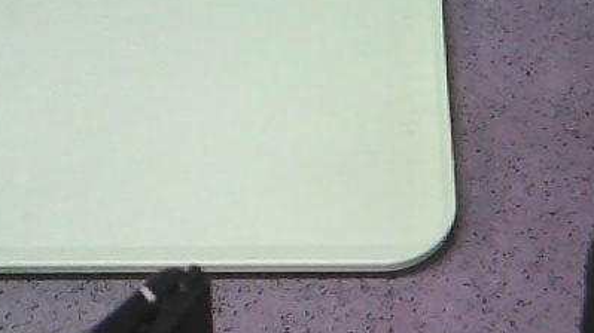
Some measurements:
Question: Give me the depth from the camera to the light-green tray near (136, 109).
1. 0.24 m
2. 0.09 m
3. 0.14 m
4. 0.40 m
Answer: 4. 0.40 m

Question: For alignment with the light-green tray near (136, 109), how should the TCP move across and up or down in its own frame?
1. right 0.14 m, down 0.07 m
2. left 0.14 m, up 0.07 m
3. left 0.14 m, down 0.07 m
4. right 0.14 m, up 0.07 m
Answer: 3. left 0.14 m, down 0.07 m

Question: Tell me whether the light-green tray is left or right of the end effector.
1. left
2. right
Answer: 1. left

